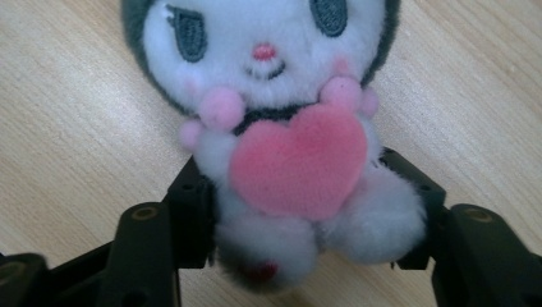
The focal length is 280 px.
The spot at pixel (295, 91) and the plush toy at pixel (281, 128): distance?
approx. 0.9 cm
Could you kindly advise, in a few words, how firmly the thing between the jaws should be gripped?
Gently, as it is soft.
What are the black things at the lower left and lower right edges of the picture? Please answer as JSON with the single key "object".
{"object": "gripper jaws"}
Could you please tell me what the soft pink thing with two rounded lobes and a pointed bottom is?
It is a plush pink heart on the front of a stuffed toy.
